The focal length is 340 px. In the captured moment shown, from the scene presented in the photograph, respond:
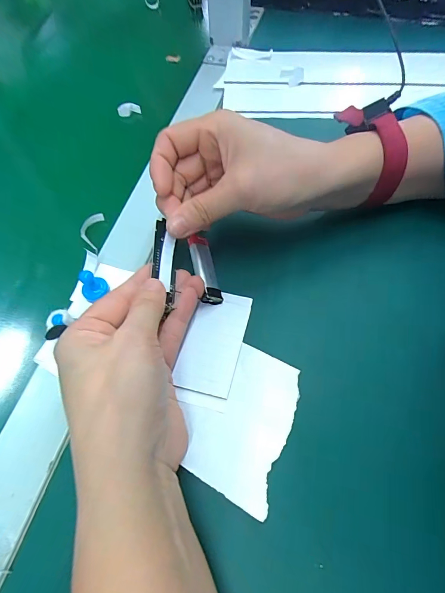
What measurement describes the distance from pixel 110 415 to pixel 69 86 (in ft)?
3.13

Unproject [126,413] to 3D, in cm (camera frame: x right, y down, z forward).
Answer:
(-4.0, 4.8, 14.0)

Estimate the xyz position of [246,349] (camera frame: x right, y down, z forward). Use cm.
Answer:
(1.5, 3.4, 22.0)

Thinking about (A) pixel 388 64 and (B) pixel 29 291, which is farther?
(B) pixel 29 291

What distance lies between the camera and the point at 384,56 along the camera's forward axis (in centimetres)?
38.8

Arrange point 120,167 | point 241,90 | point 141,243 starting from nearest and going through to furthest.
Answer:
point 141,243 < point 241,90 < point 120,167

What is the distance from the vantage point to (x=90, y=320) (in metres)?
0.18

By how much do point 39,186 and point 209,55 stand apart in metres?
0.59

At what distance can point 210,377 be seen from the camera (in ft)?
0.69

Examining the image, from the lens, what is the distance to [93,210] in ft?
3.04

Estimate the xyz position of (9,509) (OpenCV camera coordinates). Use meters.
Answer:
(-0.114, 0.114, 0.182)

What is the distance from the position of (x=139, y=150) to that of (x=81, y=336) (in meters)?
0.97

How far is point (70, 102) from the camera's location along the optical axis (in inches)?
33.59

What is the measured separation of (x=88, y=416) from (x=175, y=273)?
0.11 meters

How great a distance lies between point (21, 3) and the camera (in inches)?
25.63

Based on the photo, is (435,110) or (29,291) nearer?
(435,110)

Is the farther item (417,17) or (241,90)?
(417,17)

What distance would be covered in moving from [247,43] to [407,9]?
199 mm

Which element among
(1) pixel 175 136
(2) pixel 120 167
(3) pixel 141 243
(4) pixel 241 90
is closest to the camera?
(1) pixel 175 136

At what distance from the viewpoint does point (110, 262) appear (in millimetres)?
316

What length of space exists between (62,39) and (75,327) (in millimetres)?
909

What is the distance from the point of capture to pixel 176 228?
214mm

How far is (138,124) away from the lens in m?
0.97
